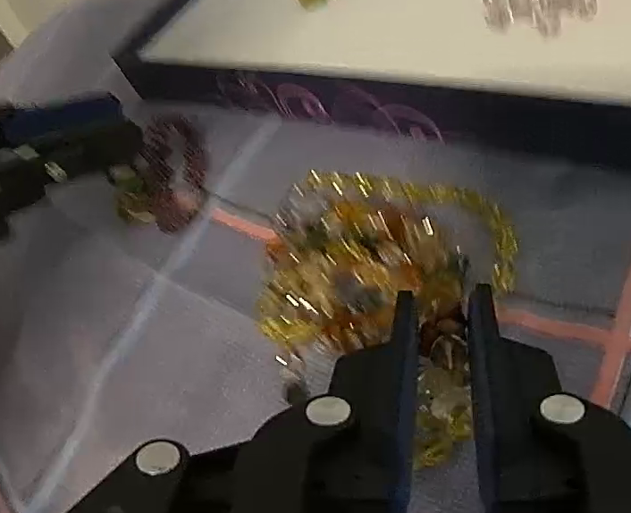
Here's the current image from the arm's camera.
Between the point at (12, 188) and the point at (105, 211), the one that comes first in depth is the point at (12, 188).
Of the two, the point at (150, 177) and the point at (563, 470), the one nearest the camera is the point at (563, 470).
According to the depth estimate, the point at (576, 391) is 12.6 centimetres from the camera.
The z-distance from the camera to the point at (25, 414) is 20.8 centimetres.
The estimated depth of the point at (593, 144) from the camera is 14.7 centimetres.
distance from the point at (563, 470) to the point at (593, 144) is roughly 11.3 centimetres
